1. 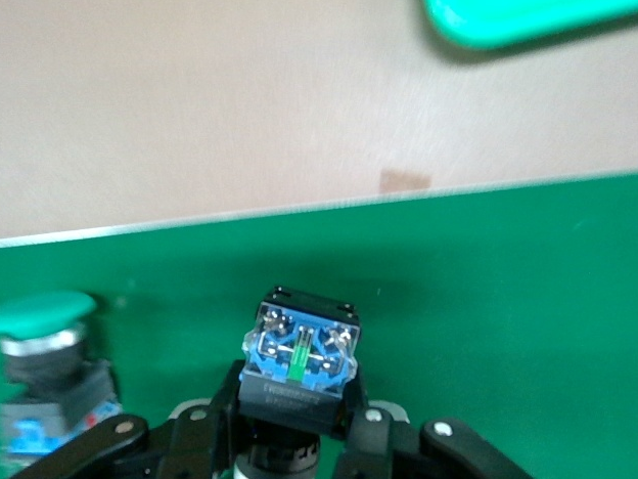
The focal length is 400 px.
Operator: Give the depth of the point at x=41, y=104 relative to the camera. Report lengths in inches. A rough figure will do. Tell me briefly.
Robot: About 10 inches from the camera.
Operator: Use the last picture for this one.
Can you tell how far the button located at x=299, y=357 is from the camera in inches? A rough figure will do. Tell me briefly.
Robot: 5 inches from the camera.
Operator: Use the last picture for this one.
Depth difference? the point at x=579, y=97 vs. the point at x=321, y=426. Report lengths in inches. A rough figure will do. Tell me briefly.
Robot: 3 inches behind.
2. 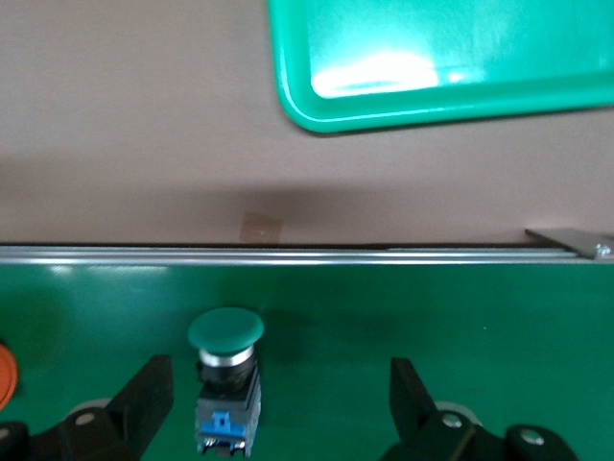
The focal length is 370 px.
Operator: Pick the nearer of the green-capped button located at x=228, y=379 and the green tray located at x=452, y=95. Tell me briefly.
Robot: the green-capped button
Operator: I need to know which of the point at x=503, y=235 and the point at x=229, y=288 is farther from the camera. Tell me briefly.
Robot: Probably the point at x=503, y=235.
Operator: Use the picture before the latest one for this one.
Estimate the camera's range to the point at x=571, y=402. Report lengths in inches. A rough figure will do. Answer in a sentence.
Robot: The depth is 7 inches.
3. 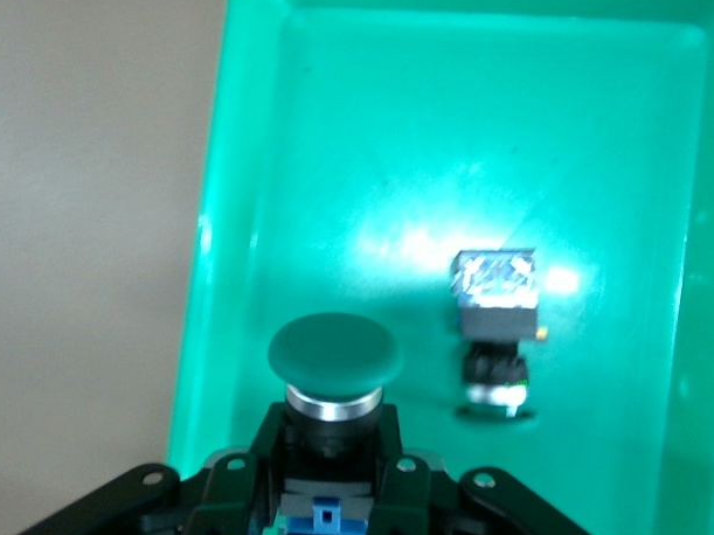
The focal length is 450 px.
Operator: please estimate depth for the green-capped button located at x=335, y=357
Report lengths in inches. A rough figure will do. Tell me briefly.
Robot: Roughly 5 inches from the viewpoint.
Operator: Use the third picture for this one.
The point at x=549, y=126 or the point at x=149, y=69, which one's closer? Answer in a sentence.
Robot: The point at x=549, y=126 sits closer.
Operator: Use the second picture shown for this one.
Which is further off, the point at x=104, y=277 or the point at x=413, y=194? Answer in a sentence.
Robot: My answer is the point at x=413, y=194.
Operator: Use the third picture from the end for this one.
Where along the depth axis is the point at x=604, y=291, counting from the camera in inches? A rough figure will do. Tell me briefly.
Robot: Roughly 6 inches.
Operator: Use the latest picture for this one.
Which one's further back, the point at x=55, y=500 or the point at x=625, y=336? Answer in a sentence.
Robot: The point at x=55, y=500 is further away.
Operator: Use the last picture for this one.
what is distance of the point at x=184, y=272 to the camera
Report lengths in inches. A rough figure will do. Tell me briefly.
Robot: Somewhere near 10 inches.
